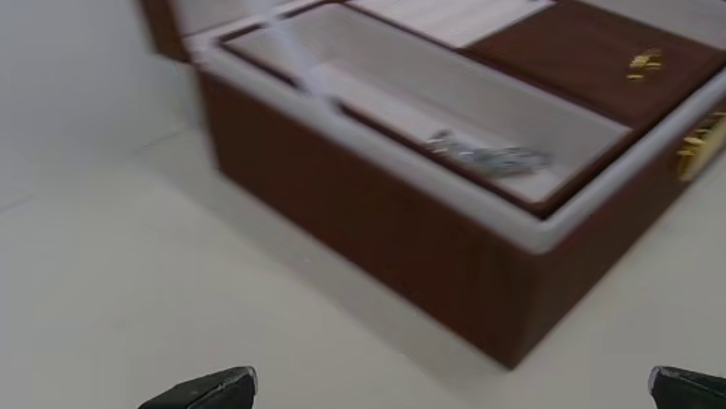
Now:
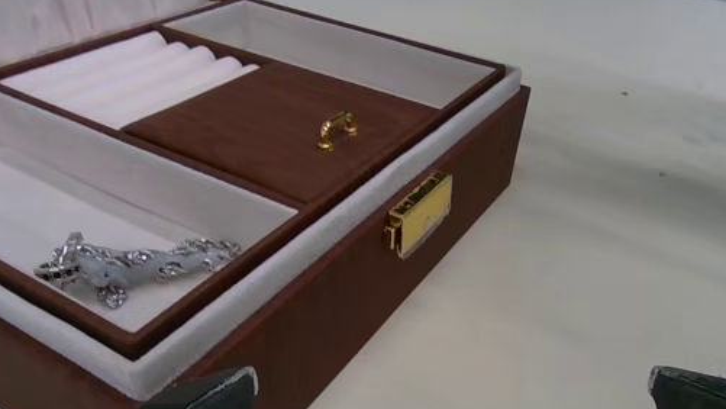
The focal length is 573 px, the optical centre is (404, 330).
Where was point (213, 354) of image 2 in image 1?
[582, 228]
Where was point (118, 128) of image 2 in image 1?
[460, 47]
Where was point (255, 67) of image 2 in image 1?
[551, 2]
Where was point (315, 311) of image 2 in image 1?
[629, 211]
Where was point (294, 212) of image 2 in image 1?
[628, 129]
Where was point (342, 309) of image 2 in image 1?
[638, 215]
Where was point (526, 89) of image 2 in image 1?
out of view
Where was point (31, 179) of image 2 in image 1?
[363, 86]
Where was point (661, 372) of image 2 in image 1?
on the gripper
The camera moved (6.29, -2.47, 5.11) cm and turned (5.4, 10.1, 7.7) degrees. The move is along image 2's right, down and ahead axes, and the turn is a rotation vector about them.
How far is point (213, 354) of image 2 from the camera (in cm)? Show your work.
Match in image 1: (582, 228)
Lens distortion: small
Without the rotation = (582, 228) rotated by (-5.4, -10.1, -7.7) degrees = (464, 270)
Disparity in x = 464 − 213 = 251 px
Pixels from centre = 464 − 404 = 60 px
Depth = (focal length × move right − pixels from centre × move ahead) ÷ disparity = (573 × 6.29 − 60 × 5.11) ÷ 251 = (3604.17 − 306.6) ÷ 251 = 3297.57 ÷ 251 = 13.1 cm
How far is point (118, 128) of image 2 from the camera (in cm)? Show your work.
Match in image 1: (460, 47)
Lens distortion: small
Without the rotation = (460, 47) rotated by (-5.4, -10.1, -7.7) degrees = (325, 112)
Disparity in x = 325 − 118 = 207 px
Pixels from centre = 325 − 404 = -79 px
Depth = (focal length × move right − pixels from centre × move ahead) ÷ disparity = (573 × 6.29 − (-79) × 5.11) ÷ 207 = (3604.17 − (-403.69)) ÷ 207 = 4007.86 ÷ 207 = 19.4 cm
